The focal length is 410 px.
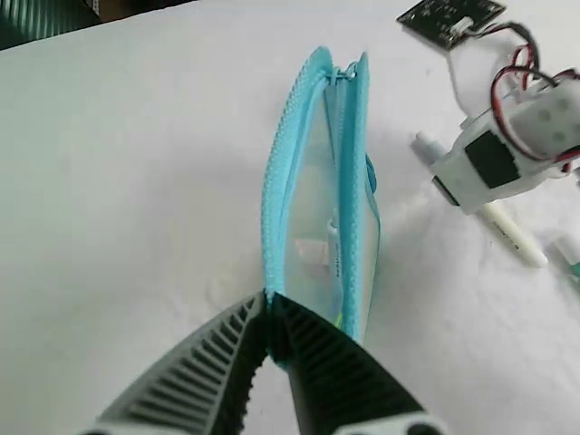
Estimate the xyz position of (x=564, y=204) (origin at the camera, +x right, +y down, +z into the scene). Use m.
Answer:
(0.214, -0.012, 0.320)

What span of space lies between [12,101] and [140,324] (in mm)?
273

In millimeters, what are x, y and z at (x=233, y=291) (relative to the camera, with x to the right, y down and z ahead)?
(-46, 59, 332)

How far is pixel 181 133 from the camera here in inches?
15.24

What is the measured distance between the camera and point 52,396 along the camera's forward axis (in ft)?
1.088

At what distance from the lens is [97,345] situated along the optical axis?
0.335m

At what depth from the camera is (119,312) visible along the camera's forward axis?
0.339 meters

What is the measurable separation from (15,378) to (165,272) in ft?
0.494

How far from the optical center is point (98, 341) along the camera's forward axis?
1.101 ft

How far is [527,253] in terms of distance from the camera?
310 millimetres

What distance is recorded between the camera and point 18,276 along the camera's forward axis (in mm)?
362

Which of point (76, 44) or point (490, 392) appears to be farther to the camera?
point (76, 44)

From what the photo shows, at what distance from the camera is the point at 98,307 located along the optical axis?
0.342 metres

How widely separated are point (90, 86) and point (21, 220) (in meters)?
0.145

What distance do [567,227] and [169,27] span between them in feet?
1.327

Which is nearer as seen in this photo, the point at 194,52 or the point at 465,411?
the point at 465,411
